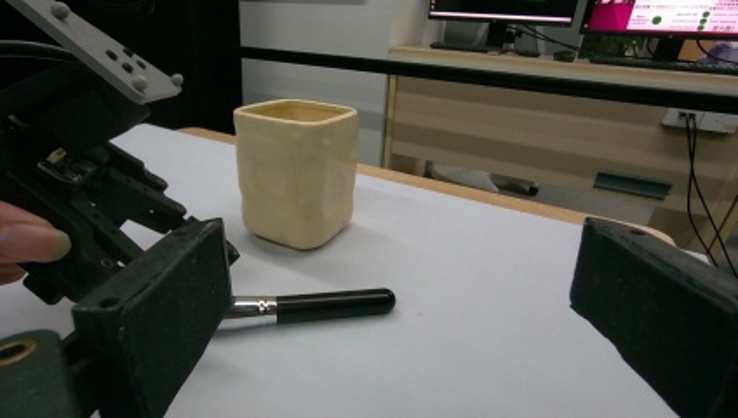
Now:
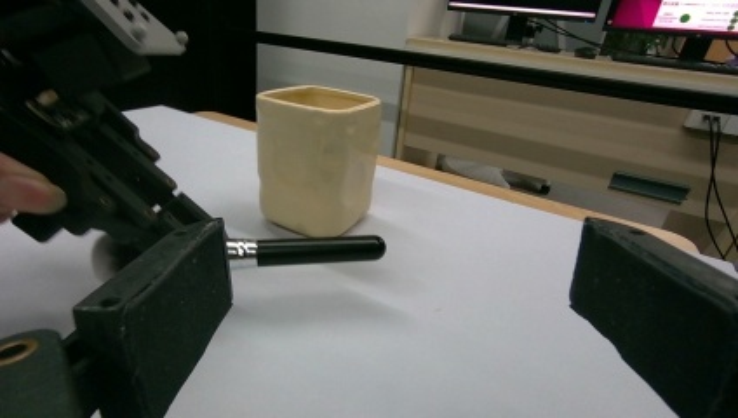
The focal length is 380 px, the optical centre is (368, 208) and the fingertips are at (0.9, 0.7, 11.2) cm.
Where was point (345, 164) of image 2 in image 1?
[324, 175]
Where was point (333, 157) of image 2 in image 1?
[311, 168]
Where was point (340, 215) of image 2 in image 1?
[321, 225]
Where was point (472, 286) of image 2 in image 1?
[458, 290]
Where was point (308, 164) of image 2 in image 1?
[287, 176]
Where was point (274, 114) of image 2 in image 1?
[251, 128]
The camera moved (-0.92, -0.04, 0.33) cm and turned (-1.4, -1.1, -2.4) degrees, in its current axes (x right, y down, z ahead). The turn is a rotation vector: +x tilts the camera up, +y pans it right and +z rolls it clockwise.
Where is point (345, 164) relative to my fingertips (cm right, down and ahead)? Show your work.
Match in image 1: (324, 175)
Lens distortion: small
With the camera's turn undone = (324, 175) rotated by (1.4, 1.1, 2.4) degrees = (333, 164)
Shift in x = 333 − 345 = -12 px
Pixels from centre = 333 − 368 = -35 px
Depth = (focal length × move right − pixels from centre × move ahead) / shift = (380 × (-0.92) − (-35) × 0.33) / (-12) = (-349.6 − (-11.55)) / (-12) = -338.05 / (-12) = 28.2 cm
Right of the camera = (x − centre x) × depth / focal length = (345 − 368) × 28.2 / 380 = -1.7 cm
Down from the camera = (y − centre y) × depth / focal length = (164 − 208) × 28.2 / 380 = -3.3 cm
From the fingertips = (right, down, depth) − fingertips = (-1.7, -3.3, 28.2) − (0.9, 0.7, 11.2) = (-2.6, -4.0, 17.0) cm
Between the fingers? no
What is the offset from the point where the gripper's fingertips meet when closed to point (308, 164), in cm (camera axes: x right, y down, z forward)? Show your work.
Match in image 1: (287, 176)
Lens distortion: small
With the camera's turn undone = (287, 176) rotated by (1.4, 1.1, 2.4) degrees = (296, 164)
Shift in x = 296 − 308 = -12 px
Pixels from centre = 296 − 368 = -72 px
Depth = (focal length × move right − pixels from centre × move ahead) / shift = (380 × (-0.92) − (-72) × 0.33) / (-12) = (-349.6 − (-23.76)) / (-12) = -325.84 / (-12) = 27.2 cm
Right of the camera = (x − centre x) × depth / focal length = (308 − 368) × 27.2 / 380 = -4.3 cm
Down from the camera = (y − centre y) × depth / focal length = (164 − 208) × 27.2 / 380 = -3.1 cm
From the fingertips = (right, down, depth) − fingertips = (-4.3, -3.1, 27.2) − (0.9, 0.7, 11.2) = (-5.2, -3.8, 16.0) cm
Between the fingers? no
